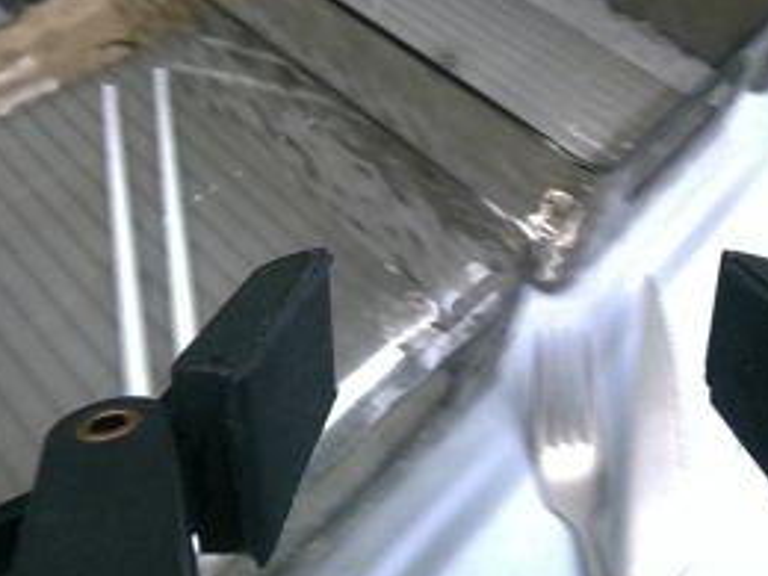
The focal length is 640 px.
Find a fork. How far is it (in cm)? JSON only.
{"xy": [565, 400], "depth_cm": 23.6}
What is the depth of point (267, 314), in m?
0.08
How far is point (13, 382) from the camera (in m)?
0.22
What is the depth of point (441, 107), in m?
0.23
